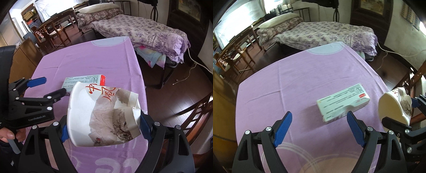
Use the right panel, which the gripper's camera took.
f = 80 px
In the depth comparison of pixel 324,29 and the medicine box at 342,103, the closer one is the medicine box at 342,103.
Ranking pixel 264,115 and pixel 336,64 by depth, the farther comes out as pixel 336,64.
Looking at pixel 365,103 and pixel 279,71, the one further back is pixel 279,71.
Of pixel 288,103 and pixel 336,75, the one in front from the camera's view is pixel 288,103.
